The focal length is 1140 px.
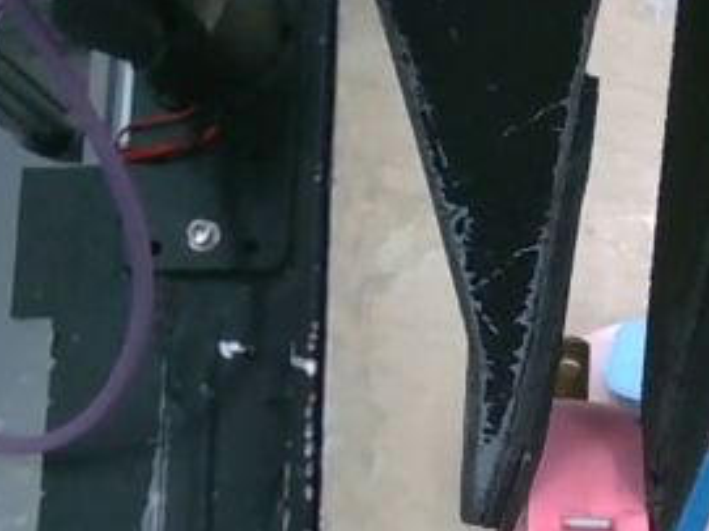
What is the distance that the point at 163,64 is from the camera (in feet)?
1.540

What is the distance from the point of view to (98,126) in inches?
19.06

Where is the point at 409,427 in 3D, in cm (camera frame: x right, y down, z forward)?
(2.3, 6.6, 46.4)

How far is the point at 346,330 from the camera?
48.3 centimetres

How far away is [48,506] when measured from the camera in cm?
48.3

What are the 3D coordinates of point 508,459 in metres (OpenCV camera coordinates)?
(0.019, 0.024, 0.140)

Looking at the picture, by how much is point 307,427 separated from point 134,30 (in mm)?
161

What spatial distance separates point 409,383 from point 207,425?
8.3 centimetres

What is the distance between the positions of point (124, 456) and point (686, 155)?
1.289 ft

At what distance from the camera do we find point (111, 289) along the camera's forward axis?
50.5 centimetres

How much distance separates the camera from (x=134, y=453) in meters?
0.480

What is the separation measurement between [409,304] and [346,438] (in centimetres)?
6.1

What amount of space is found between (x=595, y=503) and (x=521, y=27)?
0.245 ft

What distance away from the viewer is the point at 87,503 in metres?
0.479

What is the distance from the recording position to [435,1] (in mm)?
90

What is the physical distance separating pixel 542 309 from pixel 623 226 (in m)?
0.359

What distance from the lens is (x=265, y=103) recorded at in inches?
20.09

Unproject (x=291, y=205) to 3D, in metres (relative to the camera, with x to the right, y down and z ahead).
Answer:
(-0.023, -0.024, 0.497)
